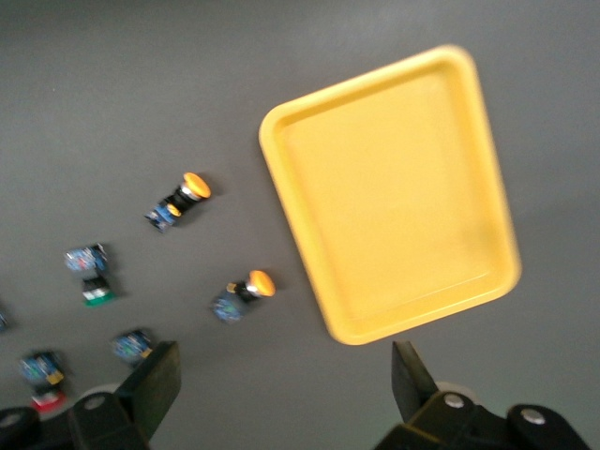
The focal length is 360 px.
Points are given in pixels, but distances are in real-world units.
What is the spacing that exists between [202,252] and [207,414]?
0.262 metres

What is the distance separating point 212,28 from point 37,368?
0.511 m

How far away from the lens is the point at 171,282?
504 millimetres

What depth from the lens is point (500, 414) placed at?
572 millimetres

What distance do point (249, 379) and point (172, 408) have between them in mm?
130

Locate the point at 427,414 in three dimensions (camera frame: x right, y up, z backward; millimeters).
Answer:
(35, -52, -100)

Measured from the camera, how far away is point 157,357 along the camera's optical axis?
134mm

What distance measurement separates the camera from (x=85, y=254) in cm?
46.6

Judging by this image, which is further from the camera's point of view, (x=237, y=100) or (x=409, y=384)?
(x=237, y=100)

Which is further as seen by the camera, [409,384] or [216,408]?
[216,408]

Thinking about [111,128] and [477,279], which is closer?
[111,128]

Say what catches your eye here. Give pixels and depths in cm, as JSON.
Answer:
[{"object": "yellow tray", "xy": [394, 187], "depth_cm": 47.9}]

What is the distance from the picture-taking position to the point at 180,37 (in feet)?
1.413

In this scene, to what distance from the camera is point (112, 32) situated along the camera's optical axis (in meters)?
0.427

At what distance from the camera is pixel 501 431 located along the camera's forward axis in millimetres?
98

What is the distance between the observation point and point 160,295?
50.8 cm

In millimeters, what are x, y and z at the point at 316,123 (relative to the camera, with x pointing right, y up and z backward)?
(17, 130, -456)

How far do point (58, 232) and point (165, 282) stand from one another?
155mm
